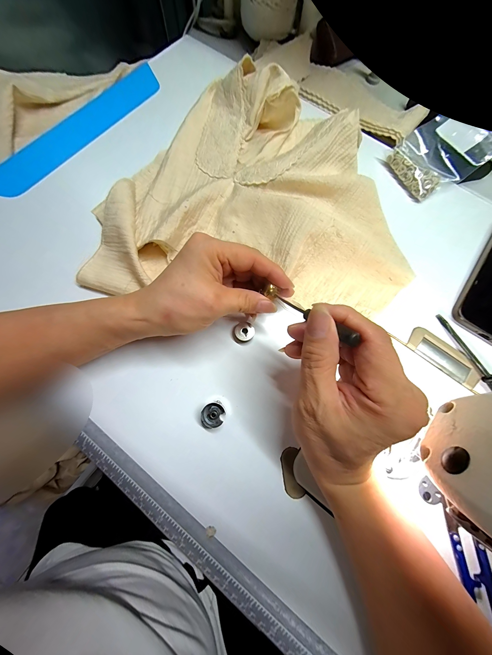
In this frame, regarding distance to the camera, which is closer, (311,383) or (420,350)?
(311,383)

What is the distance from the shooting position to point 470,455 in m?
0.117

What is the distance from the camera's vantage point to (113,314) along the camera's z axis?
0.178 metres

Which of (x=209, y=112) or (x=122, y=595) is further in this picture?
(x=209, y=112)

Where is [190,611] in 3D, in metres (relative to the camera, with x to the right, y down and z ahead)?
(-0.068, 0.349, 0.271)

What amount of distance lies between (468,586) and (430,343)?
20.4 centimetres

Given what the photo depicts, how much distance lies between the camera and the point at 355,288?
25.2 cm

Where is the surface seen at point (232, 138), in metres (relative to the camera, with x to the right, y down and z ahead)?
(-0.018, -0.250, 0.291)

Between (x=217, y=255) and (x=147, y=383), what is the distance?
0.479 ft

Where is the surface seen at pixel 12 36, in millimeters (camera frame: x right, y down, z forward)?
(-458, -572, 432)

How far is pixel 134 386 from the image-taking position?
222mm

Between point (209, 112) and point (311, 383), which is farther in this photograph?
point (209, 112)

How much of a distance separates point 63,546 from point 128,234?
0.474 metres

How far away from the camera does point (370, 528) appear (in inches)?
5.76

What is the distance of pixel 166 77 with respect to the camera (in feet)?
1.106

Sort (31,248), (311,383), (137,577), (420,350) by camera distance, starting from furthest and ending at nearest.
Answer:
(31,248)
(137,577)
(420,350)
(311,383)

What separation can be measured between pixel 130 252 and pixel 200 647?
444 mm

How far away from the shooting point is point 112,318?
17.8 centimetres

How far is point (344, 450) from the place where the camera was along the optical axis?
0.442ft

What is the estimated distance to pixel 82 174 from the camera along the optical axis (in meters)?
0.332

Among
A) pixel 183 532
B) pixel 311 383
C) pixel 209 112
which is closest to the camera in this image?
pixel 311 383

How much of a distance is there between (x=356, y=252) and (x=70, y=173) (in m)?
0.405

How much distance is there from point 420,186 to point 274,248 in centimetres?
20.9
